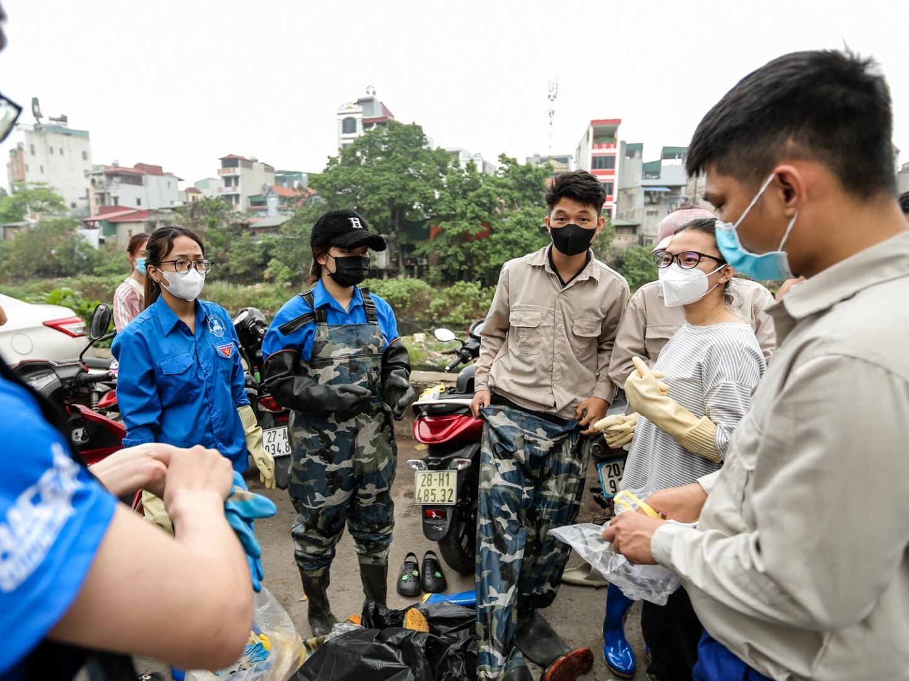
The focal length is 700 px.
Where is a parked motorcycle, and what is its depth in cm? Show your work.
Position in the image: (462, 458)
Edge pixels: (418, 398), (602, 507)
Apparent size = √((602 - 418)² + (507 - 398)²) = 214 px
Real size ≈ 85.5 cm
Depth = focal length × real size / apparent size = 700 × 85.5 / 214 = 279.7 cm
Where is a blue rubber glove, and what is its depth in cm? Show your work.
Position in the image: (244, 524)
Edge pixels: (239, 474), (258, 592)
Apparent size = √((258 - 239)² + (592 - 474)²) = 120 px
Real size ≈ 18.1 cm
Depth = focal length × real size / apparent size = 700 × 18.1 / 120 = 105.6 cm
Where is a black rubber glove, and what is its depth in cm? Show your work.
Position in the image: (308, 391)
Edge pixels: (263, 371), (363, 408)
Apparent size = √((363 - 263)² + (408 - 371)²) = 107 px
Real size ≈ 36.0 cm
Depth = focal length × real size / apparent size = 700 × 36.0 / 107 = 235.5 cm
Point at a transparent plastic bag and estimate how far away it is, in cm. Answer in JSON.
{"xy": [245, 671], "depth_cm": 203.6}
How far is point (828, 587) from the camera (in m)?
1.048
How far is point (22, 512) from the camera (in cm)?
72.6
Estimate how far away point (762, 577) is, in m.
1.122
